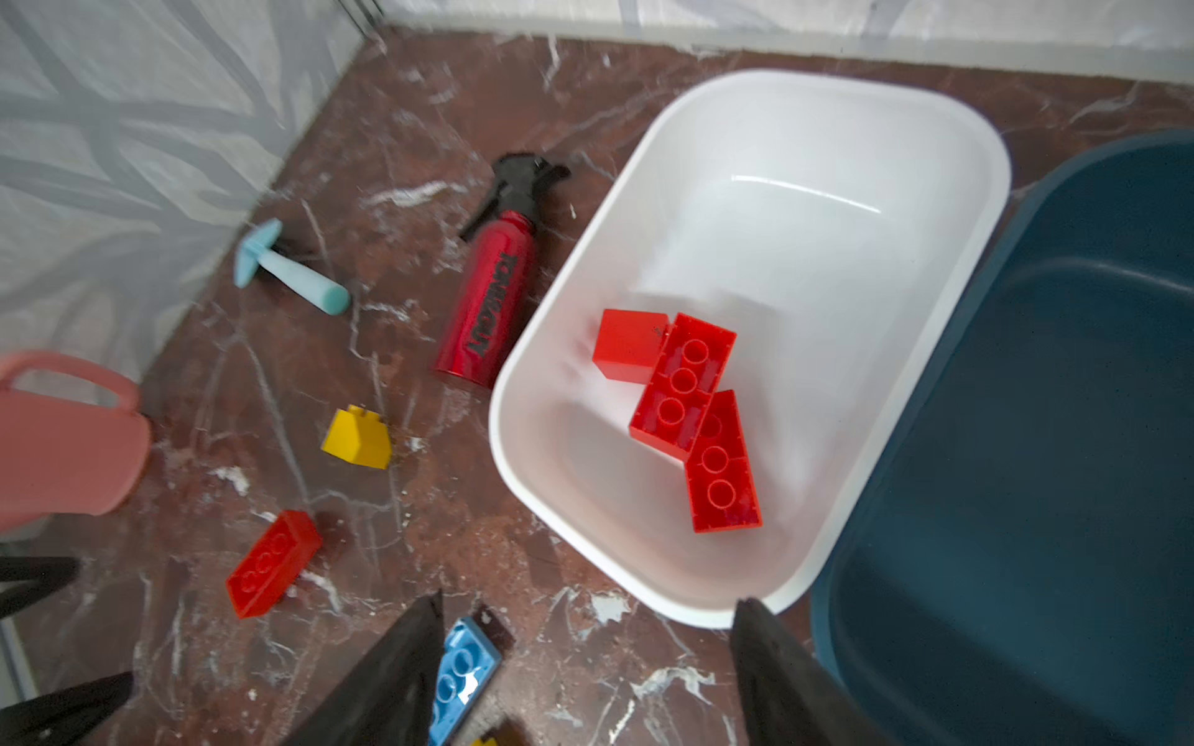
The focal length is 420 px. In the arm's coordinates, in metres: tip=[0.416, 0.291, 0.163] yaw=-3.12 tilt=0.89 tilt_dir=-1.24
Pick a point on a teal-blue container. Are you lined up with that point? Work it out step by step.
Teal-blue container: pixel (1033, 452)
Going straight down, the gripper lands at: (648, 585)
Offset right in the picture: about 0.166 m
Offset up in the picture: about 0.049 m
Picture right, in the arm's axes = (cos(yaw), sin(yaw)) = (cos(-3.12), sin(-3.12)) = (-1.000, -0.022)
Picture up, in the arm's axes = (-sin(yaw), cos(yaw)) = (0.022, -1.000)
Move = offset right * picture right + offset up * picture up = 0.166 * (-1.000, -0.022) + 0.049 * (0.022, -1.000) = (-0.165, -0.053) m
Goal = tip + move = (0.416, 0.291) + (-0.165, -0.053) = (0.251, 0.238) m
Distance to move = sqrt((-0.165)^2 + (-0.053)^2) = 0.173 m
Lined up (within 0.02 m)? 0.173 >= 0.02, so no
